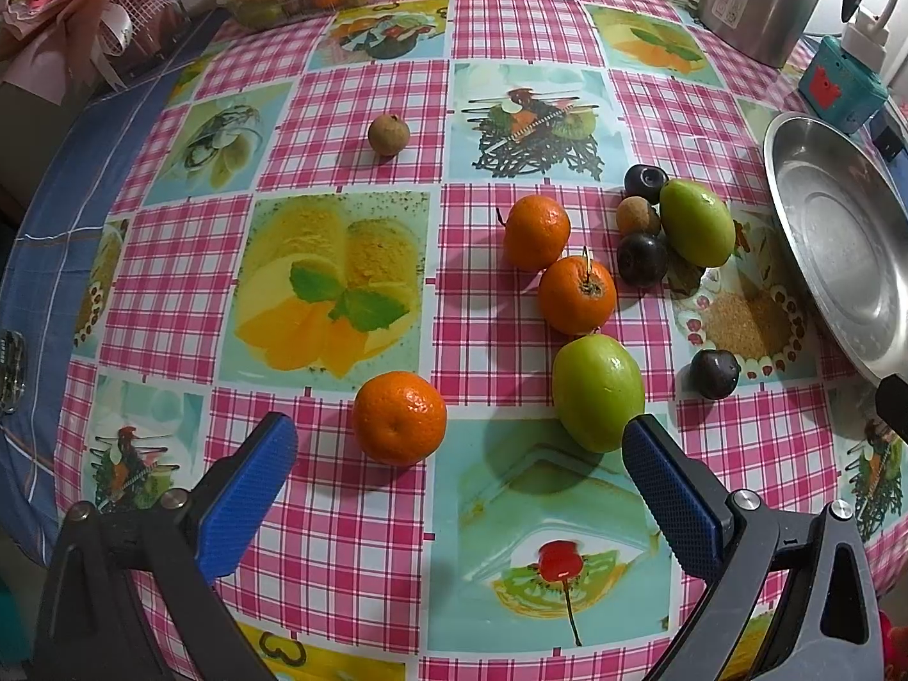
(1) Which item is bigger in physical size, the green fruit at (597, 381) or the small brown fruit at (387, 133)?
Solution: green fruit
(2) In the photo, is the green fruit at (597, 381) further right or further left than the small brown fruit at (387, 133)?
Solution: right
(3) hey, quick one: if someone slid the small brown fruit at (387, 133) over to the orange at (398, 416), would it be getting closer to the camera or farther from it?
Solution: closer
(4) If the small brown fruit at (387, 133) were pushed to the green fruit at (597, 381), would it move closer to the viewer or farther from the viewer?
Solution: closer
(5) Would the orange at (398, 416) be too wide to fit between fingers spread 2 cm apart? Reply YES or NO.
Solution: YES
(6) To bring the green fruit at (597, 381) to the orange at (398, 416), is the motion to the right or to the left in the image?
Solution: left
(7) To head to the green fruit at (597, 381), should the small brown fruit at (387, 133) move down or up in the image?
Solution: down
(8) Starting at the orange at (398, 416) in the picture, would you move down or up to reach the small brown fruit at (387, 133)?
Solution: up
